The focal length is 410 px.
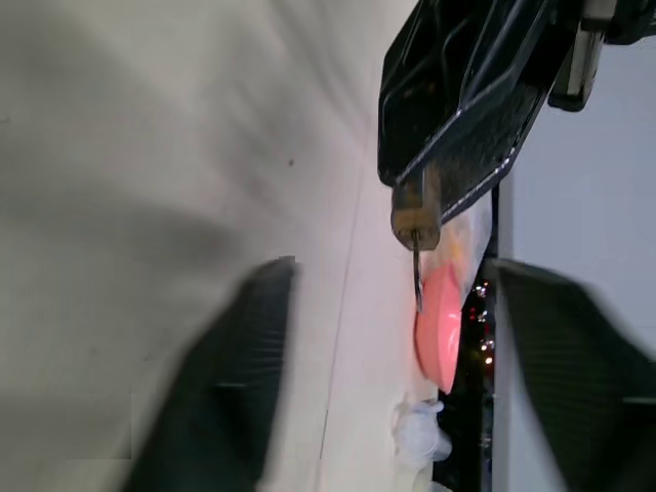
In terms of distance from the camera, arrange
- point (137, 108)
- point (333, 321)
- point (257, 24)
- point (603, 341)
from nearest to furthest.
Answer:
1. point (603, 341)
2. point (137, 108)
3. point (257, 24)
4. point (333, 321)

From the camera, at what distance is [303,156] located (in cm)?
17.9

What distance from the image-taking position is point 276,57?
0.510 ft

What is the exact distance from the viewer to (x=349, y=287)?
0.772 ft

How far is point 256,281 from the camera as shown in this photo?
86 mm

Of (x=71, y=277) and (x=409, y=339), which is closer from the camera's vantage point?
(x=71, y=277)

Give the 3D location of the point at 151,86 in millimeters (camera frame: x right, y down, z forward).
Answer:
(-44, -40, 102)

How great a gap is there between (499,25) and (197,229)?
89mm

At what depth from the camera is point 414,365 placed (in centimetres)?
40.7

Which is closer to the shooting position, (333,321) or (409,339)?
(333,321)

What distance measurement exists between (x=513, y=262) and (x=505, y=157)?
0.097ft

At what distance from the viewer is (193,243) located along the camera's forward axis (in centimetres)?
11.5

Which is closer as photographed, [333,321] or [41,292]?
[41,292]

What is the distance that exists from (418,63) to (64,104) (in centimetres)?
7.3

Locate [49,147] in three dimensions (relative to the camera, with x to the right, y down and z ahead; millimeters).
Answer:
(-54, -20, 80)

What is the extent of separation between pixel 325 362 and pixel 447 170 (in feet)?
0.471

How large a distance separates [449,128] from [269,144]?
88mm

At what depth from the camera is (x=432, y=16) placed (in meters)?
0.082

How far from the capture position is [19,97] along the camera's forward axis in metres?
0.075

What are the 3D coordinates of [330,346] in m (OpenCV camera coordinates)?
(0.004, 0.054, 0.215)

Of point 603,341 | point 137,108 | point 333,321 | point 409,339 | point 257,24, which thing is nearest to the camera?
point 603,341

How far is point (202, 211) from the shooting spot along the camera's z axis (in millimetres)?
118
